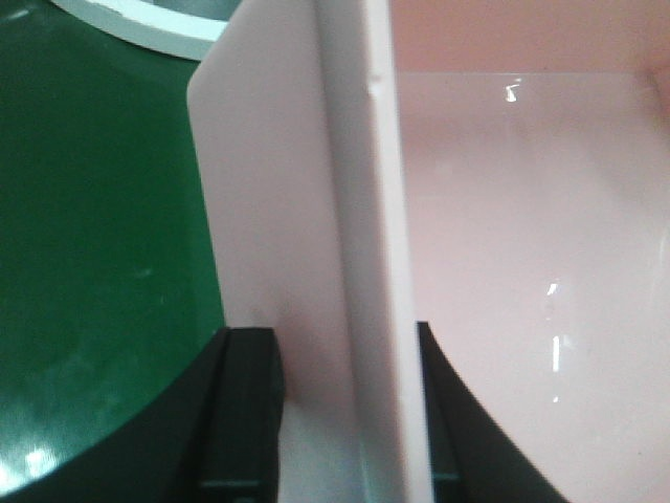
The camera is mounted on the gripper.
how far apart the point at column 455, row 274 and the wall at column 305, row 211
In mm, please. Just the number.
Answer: 143
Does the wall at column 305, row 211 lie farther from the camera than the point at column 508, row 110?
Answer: No.
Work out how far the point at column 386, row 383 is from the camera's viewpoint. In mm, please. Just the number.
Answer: 83
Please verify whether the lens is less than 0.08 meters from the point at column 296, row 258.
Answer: No.
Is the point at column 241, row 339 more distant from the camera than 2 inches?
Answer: Yes.
